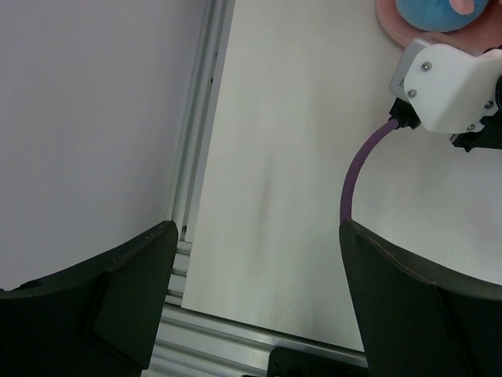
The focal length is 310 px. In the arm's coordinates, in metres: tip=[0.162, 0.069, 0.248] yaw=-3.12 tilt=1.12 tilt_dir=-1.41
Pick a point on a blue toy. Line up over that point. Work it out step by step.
Blue toy: at (443, 16)
Where the gripper would land: (315, 247)
Error right in the image ≈ 0.149 m
Error up in the image ≈ 0.228 m
Image right, in the arm's axes = (cos(yaw), sin(yaw)) = (cos(-3.12), sin(-3.12)) = (-1.000, -0.022)
Image up, in the arm's axes = (-sin(yaw), cos(yaw)) = (0.022, -1.000)
Move = error right · image right + error up · image up = 0.149 · (-1.000, -0.022) + 0.228 · (0.022, -1.000) = (-0.144, -0.231) m
New position = tip + move = (0.162, 0.069) + (-0.144, -0.231) = (0.018, -0.162) m
Distance to move = √((-0.144)² + (-0.231)²) = 0.272 m
Lined up before the move (within 0.02 m)? 0.272 ≥ 0.02, so no
